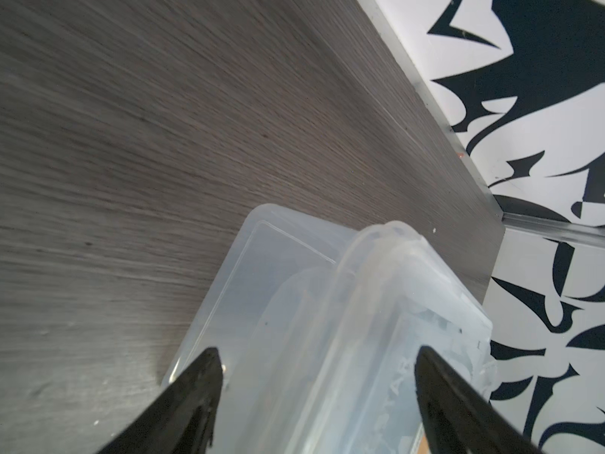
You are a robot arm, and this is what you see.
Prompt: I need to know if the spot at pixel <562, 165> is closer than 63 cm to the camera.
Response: Yes

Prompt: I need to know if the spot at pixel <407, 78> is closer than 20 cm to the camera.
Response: No

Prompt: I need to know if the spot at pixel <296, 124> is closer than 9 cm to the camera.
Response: No

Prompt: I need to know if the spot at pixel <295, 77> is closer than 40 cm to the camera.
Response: Yes

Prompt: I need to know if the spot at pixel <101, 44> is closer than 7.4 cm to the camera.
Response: No

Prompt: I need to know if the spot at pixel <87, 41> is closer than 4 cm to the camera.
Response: No

